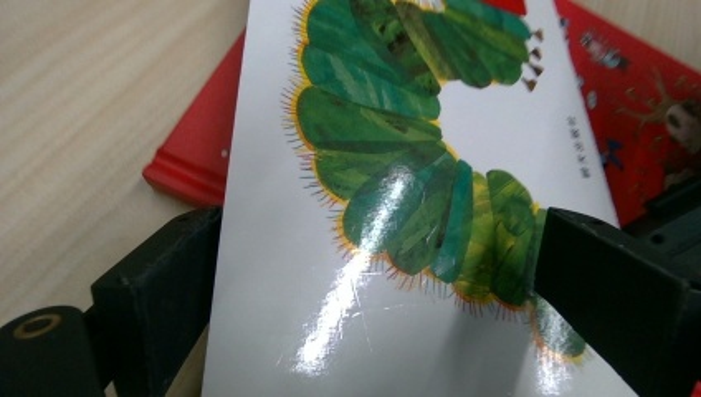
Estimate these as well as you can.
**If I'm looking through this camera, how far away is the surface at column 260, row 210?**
79 millimeters

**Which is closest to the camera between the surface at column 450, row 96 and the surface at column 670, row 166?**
the surface at column 450, row 96

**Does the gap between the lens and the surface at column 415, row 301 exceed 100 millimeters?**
no

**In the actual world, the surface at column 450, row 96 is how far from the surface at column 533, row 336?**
68 millimeters

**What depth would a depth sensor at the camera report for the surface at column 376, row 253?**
83 millimeters

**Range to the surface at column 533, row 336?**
87 millimeters

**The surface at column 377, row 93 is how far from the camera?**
98 millimeters

